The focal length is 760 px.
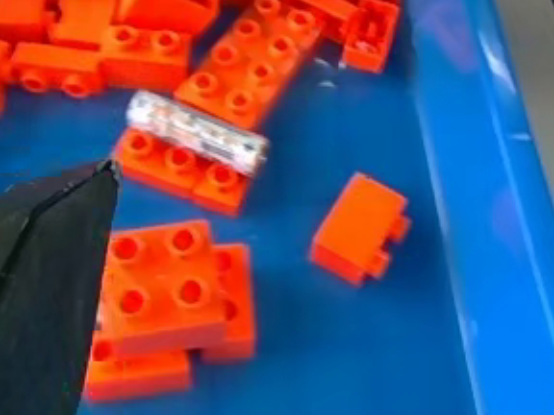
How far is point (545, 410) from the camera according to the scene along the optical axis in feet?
0.598

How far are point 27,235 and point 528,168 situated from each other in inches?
6.17

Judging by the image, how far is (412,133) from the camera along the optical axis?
0.879 feet

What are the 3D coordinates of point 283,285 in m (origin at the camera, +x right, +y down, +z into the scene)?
(0.002, 0.024, 0.239)

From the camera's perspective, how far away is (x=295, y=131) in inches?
10.52

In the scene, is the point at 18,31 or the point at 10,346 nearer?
the point at 10,346

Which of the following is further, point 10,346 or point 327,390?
point 327,390

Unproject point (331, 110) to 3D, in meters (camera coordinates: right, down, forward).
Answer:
(0.020, -0.035, 0.272)

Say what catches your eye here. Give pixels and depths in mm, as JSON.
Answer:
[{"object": "batteries", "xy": [199, 131], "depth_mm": 239}]

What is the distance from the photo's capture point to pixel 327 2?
0.280 m

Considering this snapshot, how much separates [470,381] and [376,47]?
0.125m

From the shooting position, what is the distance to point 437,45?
254 mm

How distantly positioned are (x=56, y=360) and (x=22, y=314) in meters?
0.011

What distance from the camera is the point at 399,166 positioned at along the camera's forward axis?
10.29 inches

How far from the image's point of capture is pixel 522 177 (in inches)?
7.85

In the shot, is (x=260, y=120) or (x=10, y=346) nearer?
(x=10, y=346)

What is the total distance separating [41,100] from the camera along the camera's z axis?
26.8cm

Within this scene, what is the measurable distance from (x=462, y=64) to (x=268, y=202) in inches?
3.05
